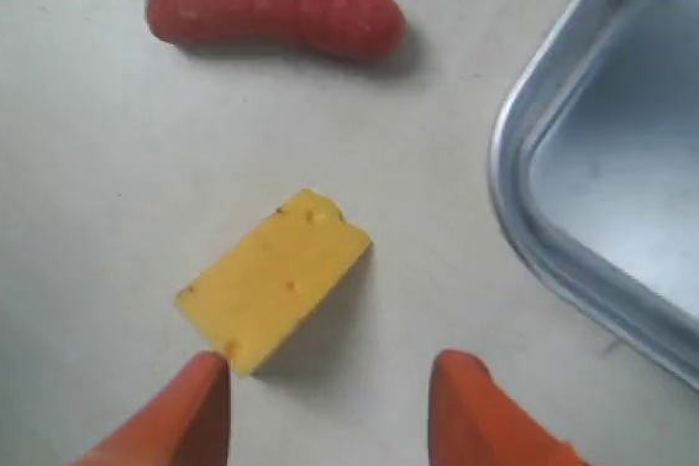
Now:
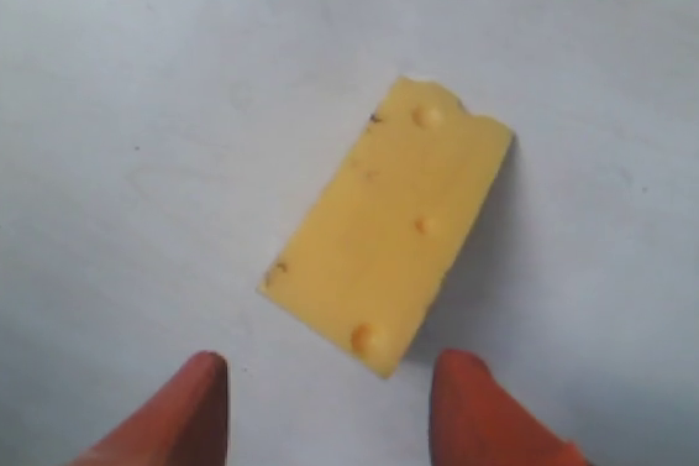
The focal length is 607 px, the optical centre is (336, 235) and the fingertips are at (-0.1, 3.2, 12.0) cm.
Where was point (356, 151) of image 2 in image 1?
[260, 228]
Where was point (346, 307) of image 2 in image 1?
[227, 326]
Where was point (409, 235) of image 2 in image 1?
[281, 290]
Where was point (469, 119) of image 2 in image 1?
[344, 225]
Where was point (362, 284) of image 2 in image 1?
[240, 312]
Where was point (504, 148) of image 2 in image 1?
[363, 248]
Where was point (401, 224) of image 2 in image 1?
[278, 282]
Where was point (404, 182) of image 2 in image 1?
[287, 255]
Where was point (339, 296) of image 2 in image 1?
[222, 315]
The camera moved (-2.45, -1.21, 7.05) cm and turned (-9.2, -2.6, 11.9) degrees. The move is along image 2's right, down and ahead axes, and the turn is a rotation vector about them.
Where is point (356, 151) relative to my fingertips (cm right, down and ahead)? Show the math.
In image 1: (260, 228)
Lens distortion: small
With the camera's turn undone = (260, 228) rotated by (9.2, 2.6, -11.9) degrees = (277, 144)
Shift in x = 277 − 356 = -79 px
Pixels from centre = 277 − 336 = -59 px
Depth = (focal length × move right − pixels from centre × move ahead) / shift = (607 × (-2.45) − (-59) × 7.05) / (-79) = (-1487.15 − (-415.95)) / (-79) = -1071.2 / (-79) = 13.6 cm
Right of the camera = (x − centre x) × depth / focal length = (356 − 336) × 13.6 / 607 = 0.4 cm
Down from the camera = (y − centre y) × depth / focal length = (151 − 235) × 13.6 / 607 = -1.9 cm
From the fingertips = (right, down, depth) − fingertips = (0.4, -1.9, 13.6) − (-0.1, 3.2, 12.0) = (0.5, -5.1, 1.6) cm
Would the fingertips close on that exact spot? no
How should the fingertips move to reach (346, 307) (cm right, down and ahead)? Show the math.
In image 1: (227, 326)
Lens distortion: small
With the camera's turn undone = (227, 326) rotated by (9.2, 2.6, -11.9) degrees = (267, 245)
Shift in x = 267 − 346 = -79 px
Pixels from centre = 267 − 336 = -69 px
Depth = (focal length × move right − pixels from centre × move ahead) / shift = (607 × (-2.45) − (-69) × 7.05) / (-79) = (-1487.15 − (-486.45)) / (-79) = -1000.7 / (-79) = 12.7 cm
Right of the camera = (x − centre x) × depth / focal length = (346 − 336) × 12.7 / 607 = 0.2 cm
Down from the camera = (y − centre y) × depth / focal length = (307 − 235) × 12.7 / 607 = 1.5 cm
From the fingertips = (right, down, depth) − fingertips = (0.2, 1.5, 12.7) − (-0.1, 3.2, 12.0) = (0.3, -1.7, 0.7) cm
Would the fingertips close on that exact spot? maybe
